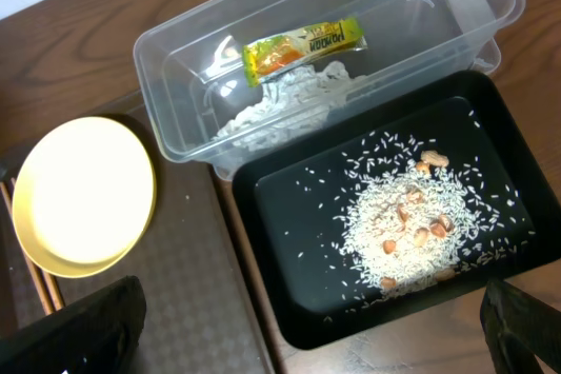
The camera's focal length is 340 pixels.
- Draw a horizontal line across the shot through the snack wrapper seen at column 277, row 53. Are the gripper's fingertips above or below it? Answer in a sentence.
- In the shot, the gripper's fingertips are below the snack wrapper seen at column 277, row 53.
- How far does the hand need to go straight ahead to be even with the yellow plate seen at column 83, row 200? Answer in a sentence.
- Measured along the approach axis, the fingertips are short of the yellow plate seen at column 83, row 200 by 28.9 cm.
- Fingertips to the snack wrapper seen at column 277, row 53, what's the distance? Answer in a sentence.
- Measured from the fingertips, the snack wrapper seen at column 277, row 53 is 32.4 cm away.
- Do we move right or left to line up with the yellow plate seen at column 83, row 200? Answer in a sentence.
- Relative to the end effector, the yellow plate seen at column 83, row 200 falls on the left.
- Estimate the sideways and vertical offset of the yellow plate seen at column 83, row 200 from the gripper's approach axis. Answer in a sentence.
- The in-plane displacement from the gripper axis to the yellow plate seen at column 83, row 200 amounts to 27.3 cm left and 11.8 cm down.
